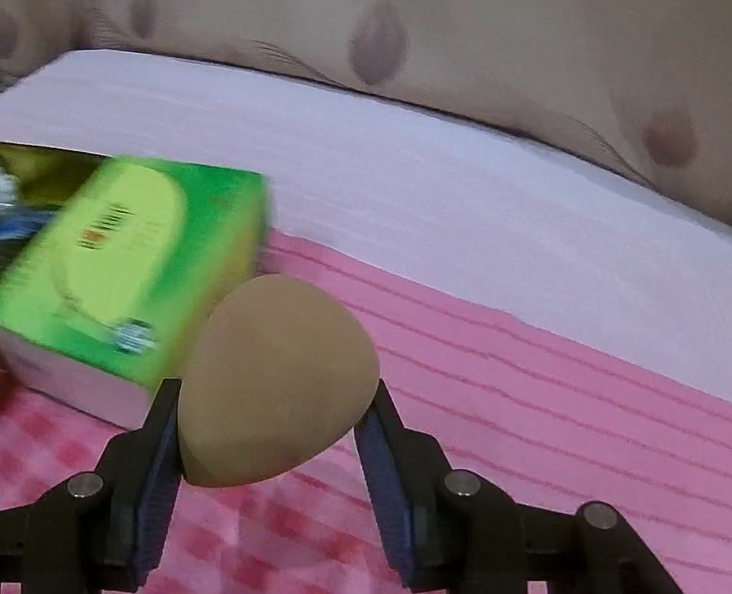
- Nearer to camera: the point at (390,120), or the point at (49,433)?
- The point at (49,433)
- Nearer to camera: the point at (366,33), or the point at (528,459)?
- The point at (528,459)
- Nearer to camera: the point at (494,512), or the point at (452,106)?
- The point at (494,512)
